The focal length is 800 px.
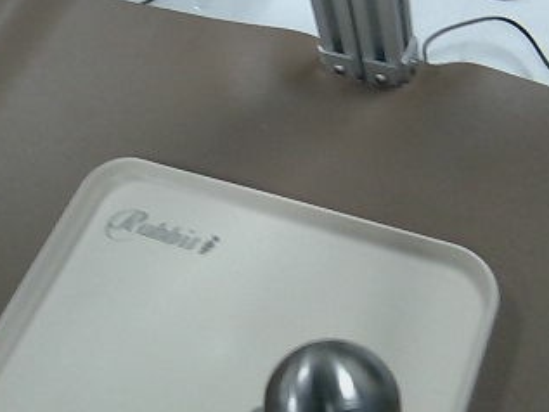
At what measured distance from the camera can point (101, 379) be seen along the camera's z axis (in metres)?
0.520

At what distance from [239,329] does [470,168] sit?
0.188 m

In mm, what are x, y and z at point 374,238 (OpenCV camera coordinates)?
(66, 21, 526)

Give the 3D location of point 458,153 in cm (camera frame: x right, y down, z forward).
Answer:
(12.5, -3.6, 54.9)

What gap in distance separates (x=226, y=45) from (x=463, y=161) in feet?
0.732

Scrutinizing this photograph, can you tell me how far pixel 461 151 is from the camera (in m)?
0.550

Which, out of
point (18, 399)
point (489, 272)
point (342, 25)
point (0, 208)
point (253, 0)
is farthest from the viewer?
point (253, 0)

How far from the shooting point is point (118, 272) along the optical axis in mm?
560

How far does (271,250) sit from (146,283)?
0.089 metres

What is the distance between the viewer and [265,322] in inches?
20.30

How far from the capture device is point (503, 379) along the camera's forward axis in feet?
1.529

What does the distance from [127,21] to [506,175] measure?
1.165ft

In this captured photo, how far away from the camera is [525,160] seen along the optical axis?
0.534m

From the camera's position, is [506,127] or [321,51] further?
[321,51]

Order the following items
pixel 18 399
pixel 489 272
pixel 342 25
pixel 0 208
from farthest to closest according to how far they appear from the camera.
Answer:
pixel 0 208
pixel 342 25
pixel 18 399
pixel 489 272

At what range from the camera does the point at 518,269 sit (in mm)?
498

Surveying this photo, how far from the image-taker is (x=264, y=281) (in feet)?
1.741

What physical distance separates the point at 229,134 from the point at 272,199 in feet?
0.253

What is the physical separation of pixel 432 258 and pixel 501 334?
6.3 centimetres

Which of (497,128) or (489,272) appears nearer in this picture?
(489,272)

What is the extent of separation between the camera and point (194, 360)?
0.512m

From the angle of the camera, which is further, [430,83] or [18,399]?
[430,83]

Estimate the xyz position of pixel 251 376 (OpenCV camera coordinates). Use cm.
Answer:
(-1.4, 10.6, 49.9)
